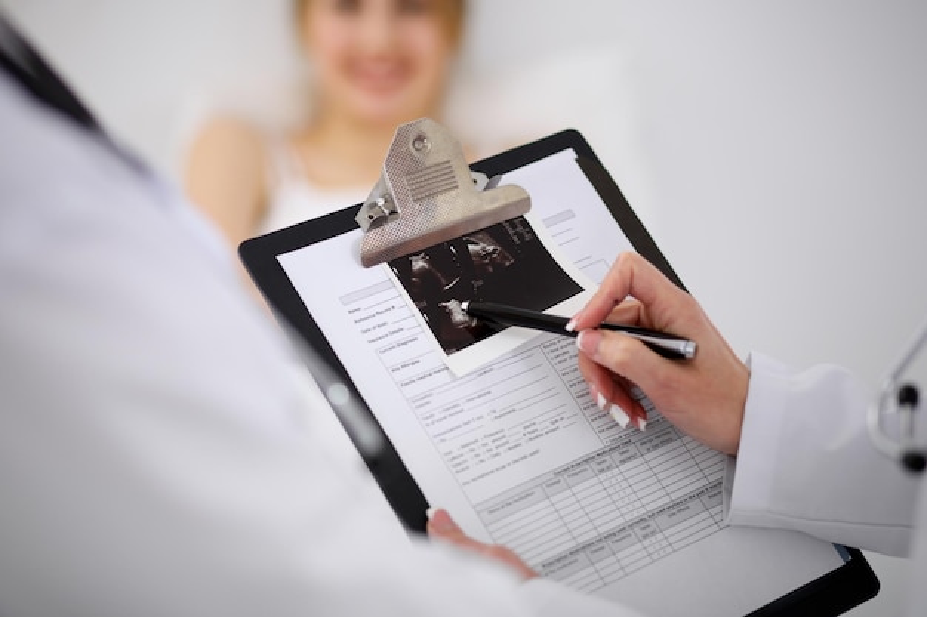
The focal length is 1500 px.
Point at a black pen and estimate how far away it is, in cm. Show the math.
Location: (561, 326)
Endpoints: (461, 305), (695, 349)
Size in the image = sqrt((695 - 461)^2 + (349 - 305)^2) = 238 px
Physical size: about 13.2 cm
Depth = focal length * physical size / size in the image = 1500 * 13.2 / 238 = 83.2 cm
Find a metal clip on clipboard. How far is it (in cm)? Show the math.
Location: (430, 196)
Endpoints: (357, 221), (520, 187)
Size in the image = sqrt((520 - 357)^2 + (221 - 187)^2) = 167 px
Physical size: about 9.6 cm
Depth = focal length * physical size / size in the image = 1500 * 9.6 / 167 = 86.2 cm
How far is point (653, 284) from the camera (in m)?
0.84
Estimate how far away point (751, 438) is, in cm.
81.8
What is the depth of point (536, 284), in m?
0.87
